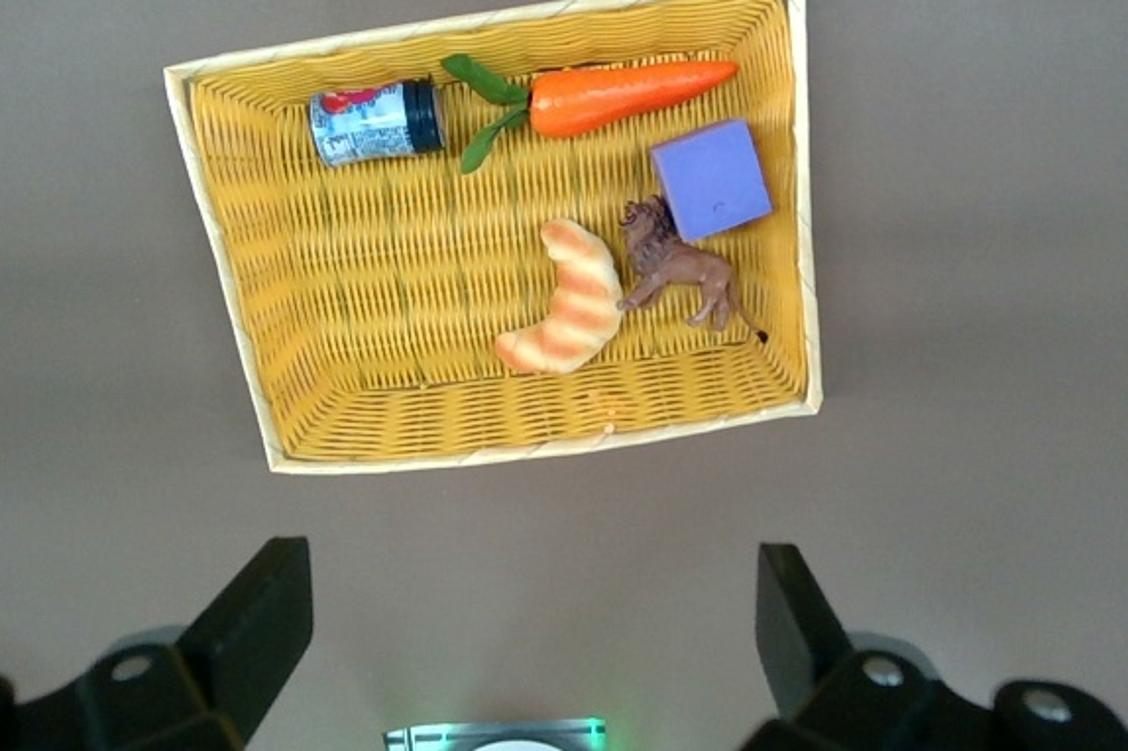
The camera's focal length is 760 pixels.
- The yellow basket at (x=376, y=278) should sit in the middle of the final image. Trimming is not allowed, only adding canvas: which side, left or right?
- Left.
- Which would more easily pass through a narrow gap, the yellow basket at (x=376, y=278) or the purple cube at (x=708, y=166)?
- The purple cube.
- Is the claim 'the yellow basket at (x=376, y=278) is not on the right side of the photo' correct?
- Yes.
